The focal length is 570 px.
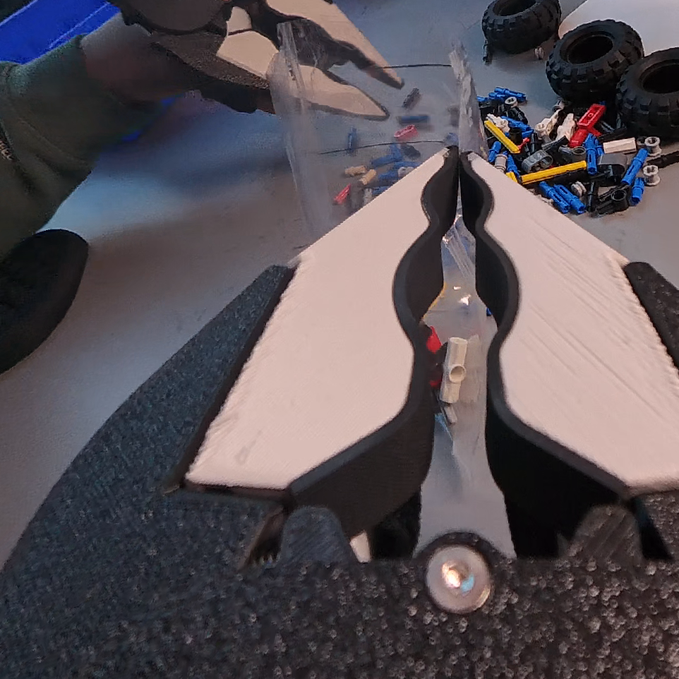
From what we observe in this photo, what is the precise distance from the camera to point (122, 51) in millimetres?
353

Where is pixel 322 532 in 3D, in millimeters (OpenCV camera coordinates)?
(-1, 18, 66)

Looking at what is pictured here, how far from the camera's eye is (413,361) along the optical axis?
81 millimetres

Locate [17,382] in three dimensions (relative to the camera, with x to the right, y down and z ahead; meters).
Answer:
(-0.183, 0.015, 0.404)

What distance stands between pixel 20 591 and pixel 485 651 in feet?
0.15

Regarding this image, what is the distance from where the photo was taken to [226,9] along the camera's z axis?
0.32 m

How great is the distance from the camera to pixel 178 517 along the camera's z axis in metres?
0.07

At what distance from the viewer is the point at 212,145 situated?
47.8cm

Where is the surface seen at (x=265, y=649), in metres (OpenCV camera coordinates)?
(-0.005, 0.024, 0.056)

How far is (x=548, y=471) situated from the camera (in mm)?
70

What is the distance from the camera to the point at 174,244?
1.359 feet

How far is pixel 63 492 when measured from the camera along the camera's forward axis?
7.6 cm

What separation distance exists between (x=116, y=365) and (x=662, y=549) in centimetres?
34.3

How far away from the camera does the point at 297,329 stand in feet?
0.29
